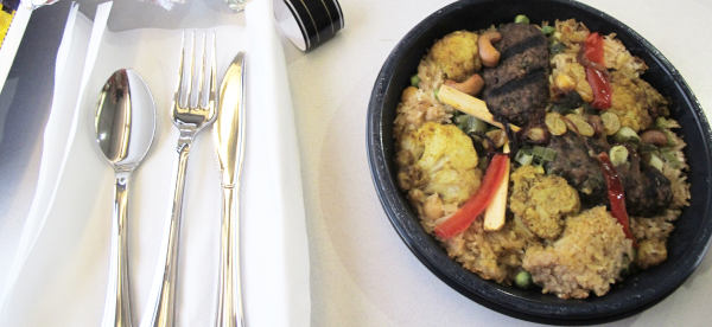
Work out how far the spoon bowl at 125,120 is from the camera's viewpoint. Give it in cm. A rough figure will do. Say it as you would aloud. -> Thirty-seven centimetres
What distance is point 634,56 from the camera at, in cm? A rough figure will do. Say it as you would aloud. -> Forty centimetres
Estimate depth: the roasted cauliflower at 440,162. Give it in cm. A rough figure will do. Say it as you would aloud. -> Thirty-six centimetres
